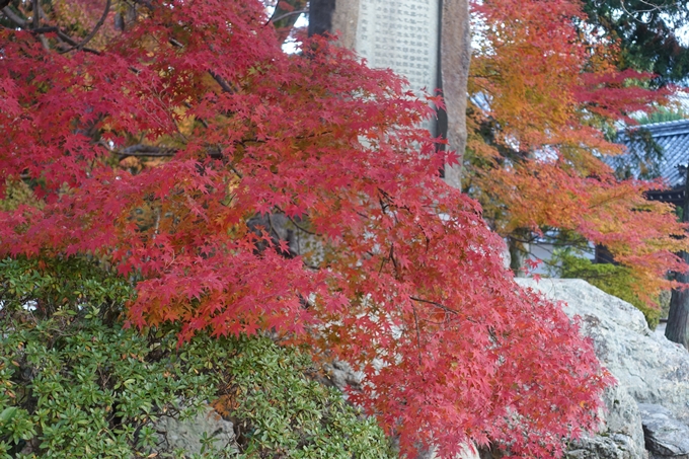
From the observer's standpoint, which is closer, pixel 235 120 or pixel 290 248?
pixel 235 120

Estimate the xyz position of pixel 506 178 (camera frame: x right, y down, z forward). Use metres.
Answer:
(2.06, -0.65, 8.45)

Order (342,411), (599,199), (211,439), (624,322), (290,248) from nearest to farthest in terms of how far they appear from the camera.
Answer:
(211,439)
(342,411)
(290,248)
(624,322)
(599,199)

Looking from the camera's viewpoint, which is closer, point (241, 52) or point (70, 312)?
point (70, 312)

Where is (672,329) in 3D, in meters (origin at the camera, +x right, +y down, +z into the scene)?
(5.23, 1.60, 10.55)

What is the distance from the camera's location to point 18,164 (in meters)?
3.89

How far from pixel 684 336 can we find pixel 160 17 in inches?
370

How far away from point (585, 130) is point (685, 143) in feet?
28.0

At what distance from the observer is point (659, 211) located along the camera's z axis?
9.68 metres

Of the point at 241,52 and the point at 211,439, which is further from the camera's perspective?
the point at 241,52

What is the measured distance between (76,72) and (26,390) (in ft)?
6.84

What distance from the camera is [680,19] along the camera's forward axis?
1023cm

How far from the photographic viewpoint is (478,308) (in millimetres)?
3709

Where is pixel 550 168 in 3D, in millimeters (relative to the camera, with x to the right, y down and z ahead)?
(2609, -769, 8367)

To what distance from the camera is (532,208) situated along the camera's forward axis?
8.30m

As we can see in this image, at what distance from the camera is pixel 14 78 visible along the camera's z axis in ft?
16.0

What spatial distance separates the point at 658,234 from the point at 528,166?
1.97 meters

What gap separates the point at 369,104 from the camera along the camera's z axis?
3959 millimetres

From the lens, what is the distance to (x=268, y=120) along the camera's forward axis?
394cm

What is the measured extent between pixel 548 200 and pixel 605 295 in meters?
1.42

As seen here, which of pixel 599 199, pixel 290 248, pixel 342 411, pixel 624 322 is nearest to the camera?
pixel 342 411

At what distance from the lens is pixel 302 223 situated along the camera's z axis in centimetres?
573

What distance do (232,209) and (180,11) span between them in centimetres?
186
